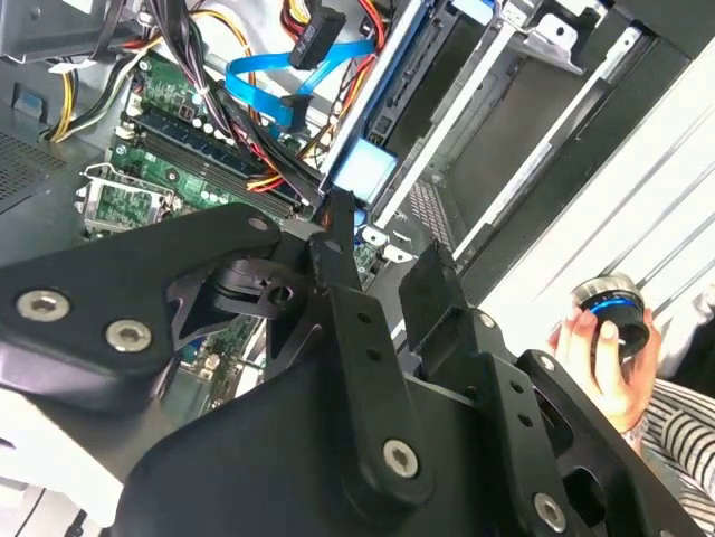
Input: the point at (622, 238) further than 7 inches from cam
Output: yes
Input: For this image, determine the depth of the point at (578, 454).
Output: 3.8 inches
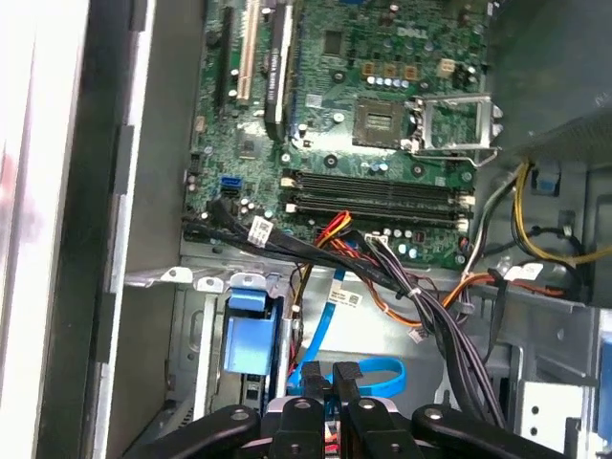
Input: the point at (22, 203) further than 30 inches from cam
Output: no
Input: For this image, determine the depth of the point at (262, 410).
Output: 7.3 inches
